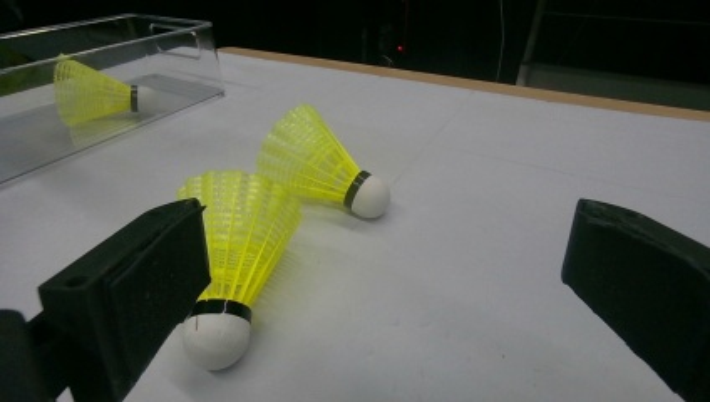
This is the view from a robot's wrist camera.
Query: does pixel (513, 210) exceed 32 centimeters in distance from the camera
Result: No
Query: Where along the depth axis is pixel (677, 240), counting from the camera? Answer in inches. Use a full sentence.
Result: The camera is separated from pixel (677, 240) by 2.7 inches.
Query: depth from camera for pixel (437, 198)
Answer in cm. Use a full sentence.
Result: From the lens, pixel (437, 198) is about 26.1 centimeters away.
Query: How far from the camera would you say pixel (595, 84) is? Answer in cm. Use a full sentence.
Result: The camera is separated from pixel (595, 84) by 138.4 centimeters.
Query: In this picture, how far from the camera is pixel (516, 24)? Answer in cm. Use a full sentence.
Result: Pixel (516, 24) lies at roughly 141.8 centimeters from the camera.
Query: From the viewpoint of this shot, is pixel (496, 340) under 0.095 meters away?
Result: No
